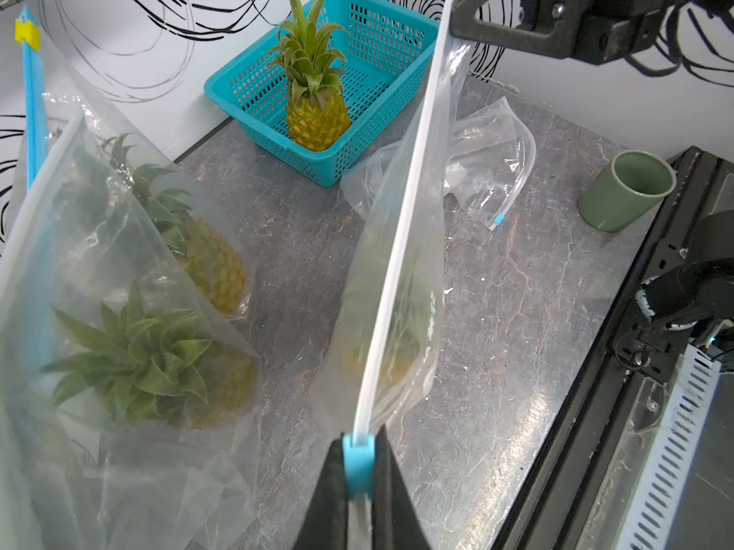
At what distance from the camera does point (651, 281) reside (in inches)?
16.79

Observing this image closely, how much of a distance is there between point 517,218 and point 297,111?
36.9 cm

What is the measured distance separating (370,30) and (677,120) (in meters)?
0.561

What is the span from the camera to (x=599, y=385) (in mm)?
397

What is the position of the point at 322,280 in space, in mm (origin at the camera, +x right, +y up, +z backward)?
(-68, -8, -460)

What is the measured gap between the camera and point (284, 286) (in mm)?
456

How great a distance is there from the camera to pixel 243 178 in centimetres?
54.2

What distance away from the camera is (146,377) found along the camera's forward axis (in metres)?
0.227

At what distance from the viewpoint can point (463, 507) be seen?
34.5 centimetres

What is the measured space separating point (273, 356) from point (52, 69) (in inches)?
12.88

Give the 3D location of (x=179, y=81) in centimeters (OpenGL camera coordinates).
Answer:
(-32.9, 31.7, -52.8)

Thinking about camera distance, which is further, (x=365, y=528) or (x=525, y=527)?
(x=525, y=527)

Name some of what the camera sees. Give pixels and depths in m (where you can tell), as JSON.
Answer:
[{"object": "blue slider", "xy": [357, 469], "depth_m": 0.081}, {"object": "zip-top bag", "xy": [415, 266]}, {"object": "pineapple", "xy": [397, 369]}]

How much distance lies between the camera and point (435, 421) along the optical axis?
0.381 m

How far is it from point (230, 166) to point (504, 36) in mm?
492

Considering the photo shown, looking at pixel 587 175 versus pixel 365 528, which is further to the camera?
pixel 587 175

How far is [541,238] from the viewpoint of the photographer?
48.6cm

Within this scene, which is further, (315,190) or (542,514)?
(315,190)
